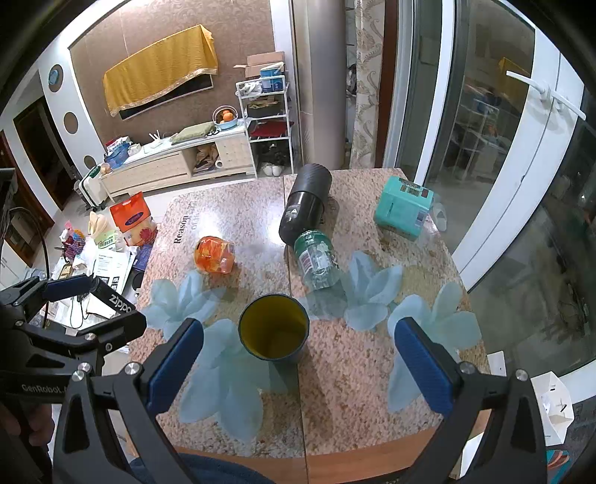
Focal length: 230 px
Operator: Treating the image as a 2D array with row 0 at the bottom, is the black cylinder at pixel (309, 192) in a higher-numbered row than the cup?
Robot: Yes
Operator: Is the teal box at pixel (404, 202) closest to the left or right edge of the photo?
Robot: Right
